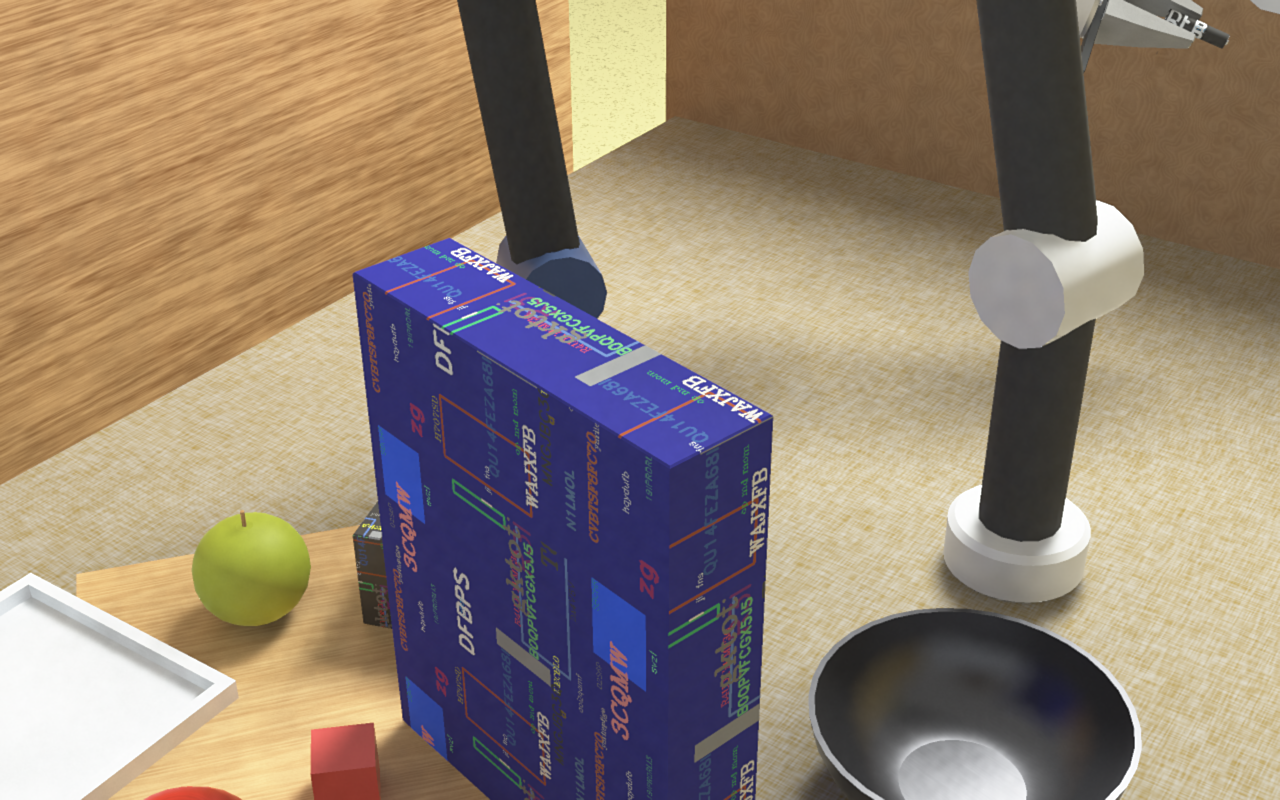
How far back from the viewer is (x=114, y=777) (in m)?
0.799

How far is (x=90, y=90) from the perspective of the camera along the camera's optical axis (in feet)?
3.880

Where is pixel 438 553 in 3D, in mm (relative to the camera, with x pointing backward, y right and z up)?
(-741, -95, -72)

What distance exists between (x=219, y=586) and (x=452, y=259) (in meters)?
0.279

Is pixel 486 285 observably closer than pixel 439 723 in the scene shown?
Yes

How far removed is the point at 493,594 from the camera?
0.714 meters

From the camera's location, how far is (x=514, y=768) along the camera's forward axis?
76.2cm

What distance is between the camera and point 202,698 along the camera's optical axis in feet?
2.773

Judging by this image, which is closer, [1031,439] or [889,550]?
[1031,439]

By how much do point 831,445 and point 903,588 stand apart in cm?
15.8

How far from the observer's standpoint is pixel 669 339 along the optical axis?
120.3cm

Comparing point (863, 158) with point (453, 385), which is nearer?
point (453, 385)

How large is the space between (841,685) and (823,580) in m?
0.136

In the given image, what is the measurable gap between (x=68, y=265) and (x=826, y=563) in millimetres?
642

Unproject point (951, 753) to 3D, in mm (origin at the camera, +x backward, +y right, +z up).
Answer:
(-820, 162, -184)

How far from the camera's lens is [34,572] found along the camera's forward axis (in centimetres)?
96.1

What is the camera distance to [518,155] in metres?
0.965
